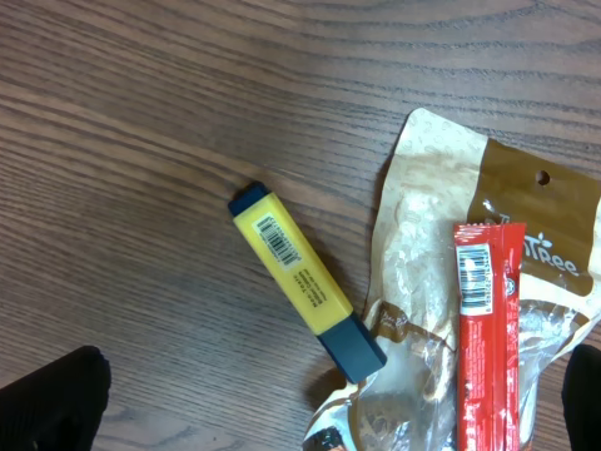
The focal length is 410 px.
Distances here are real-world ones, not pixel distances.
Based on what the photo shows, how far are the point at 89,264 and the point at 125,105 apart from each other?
0.089m

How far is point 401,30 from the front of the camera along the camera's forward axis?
0.200 meters

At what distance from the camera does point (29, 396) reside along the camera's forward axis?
0.072 meters

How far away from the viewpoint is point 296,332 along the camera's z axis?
23.4 cm

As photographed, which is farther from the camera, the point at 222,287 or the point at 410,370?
the point at 222,287

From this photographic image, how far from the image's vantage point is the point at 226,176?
0.714ft

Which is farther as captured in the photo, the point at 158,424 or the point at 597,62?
the point at 158,424

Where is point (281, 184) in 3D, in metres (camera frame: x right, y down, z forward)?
(-0.010, -0.022, 0.217)

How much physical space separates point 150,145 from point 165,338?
10.9 cm

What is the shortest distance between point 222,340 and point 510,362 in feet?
0.502

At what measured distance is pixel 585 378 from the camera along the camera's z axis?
0.266 feet

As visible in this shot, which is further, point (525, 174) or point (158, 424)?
point (158, 424)

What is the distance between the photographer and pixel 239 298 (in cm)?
23.1

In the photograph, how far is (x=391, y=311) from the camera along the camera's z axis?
0.206 metres

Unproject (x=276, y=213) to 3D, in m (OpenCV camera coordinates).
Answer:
(-0.012, -0.006, 0.205)

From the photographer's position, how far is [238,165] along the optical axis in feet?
0.709

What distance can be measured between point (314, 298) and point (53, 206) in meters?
0.149

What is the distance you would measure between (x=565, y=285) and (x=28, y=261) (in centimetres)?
28.2

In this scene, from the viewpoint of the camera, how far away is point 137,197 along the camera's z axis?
0.222 m

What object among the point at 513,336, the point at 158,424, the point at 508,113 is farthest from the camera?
the point at 158,424

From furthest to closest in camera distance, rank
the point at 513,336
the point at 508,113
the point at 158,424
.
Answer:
the point at 158,424 → the point at 508,113 → the point at 513,336

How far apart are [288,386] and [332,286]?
0.076 metres

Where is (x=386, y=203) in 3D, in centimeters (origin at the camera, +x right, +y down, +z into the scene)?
(4.3, -1.1, 20.2)
